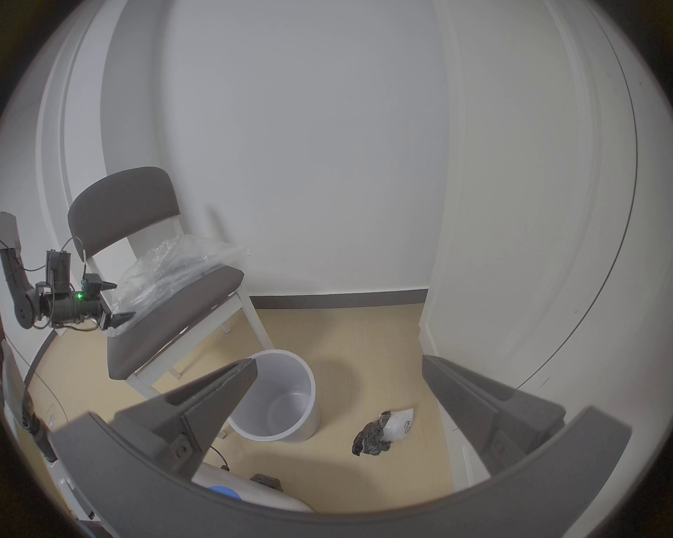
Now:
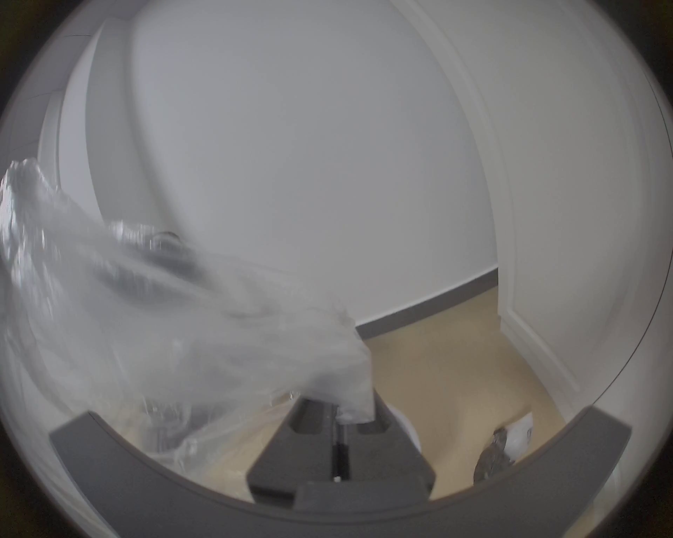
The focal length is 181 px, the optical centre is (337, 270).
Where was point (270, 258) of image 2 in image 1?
[247, 215]
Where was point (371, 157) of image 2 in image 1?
[361, 159]
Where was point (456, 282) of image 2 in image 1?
[398, 287]
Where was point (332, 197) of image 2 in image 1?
[315, 182]
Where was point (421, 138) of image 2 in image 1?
[413, 159]
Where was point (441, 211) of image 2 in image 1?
[404, 225]
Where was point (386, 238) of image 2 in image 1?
[350, 231]
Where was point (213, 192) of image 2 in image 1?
[212, 140]
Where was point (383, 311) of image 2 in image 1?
[329, 289]
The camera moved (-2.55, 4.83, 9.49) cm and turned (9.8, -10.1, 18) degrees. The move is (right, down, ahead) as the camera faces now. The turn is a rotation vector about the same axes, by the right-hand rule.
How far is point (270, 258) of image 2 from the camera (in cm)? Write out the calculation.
Match in image 1: (247, 215)
Lens distortion: too large to triangulate
Depth ~ 64.9 cm
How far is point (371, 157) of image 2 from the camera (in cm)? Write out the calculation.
Match in image 1: (361, 159)
Lens distortion: too large to triangulate
Depth ~ 49.2 cm
